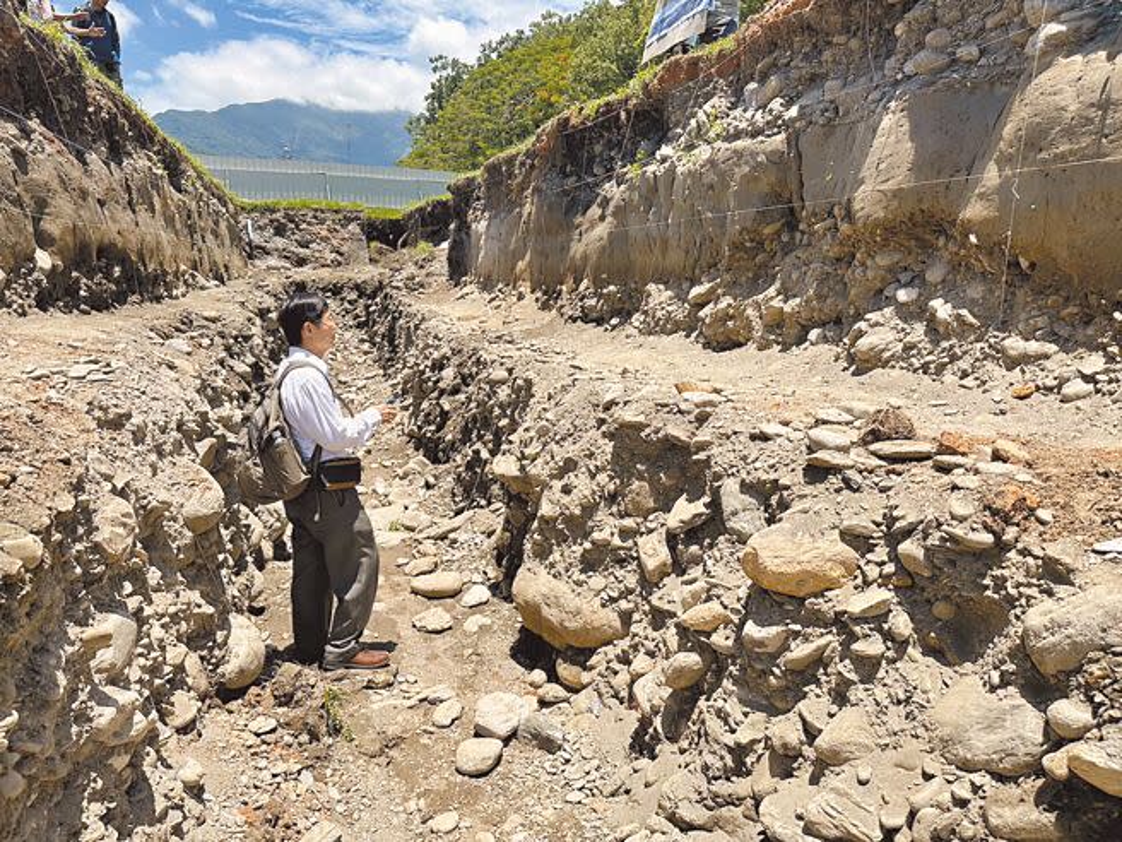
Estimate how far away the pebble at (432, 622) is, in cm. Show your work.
Opposite edges: (412, 620), (453, 620)
True span ≈ 29.8 cm
Apparent span = 453 − 412 = 41 px
Focal length ≈ 700 px
Distance = focal length × true span / apparent span = 700 × 29.8 / 41 = 508.8 cm
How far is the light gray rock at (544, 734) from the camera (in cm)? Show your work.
Opposite edges: (523, 718), (563, 745)
True span ≈ 26.2 cm
Apparent span = √((563 − 523)² + (745 − 718)²) = 48 px
Distance = focal length × true span / apparent span = 700 × 26.2 / 48 = 382.1 cm
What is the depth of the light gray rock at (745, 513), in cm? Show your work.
Opposite edges: (722, 481), (758, 532)
True span ≈ 31.3 cm
Apparent span = √((758 − 722)² + (532 − 481)²) = 62 px
Distance = focal length × true span / apparent span = 700 × 31.3 / 62 = 353.4 cm
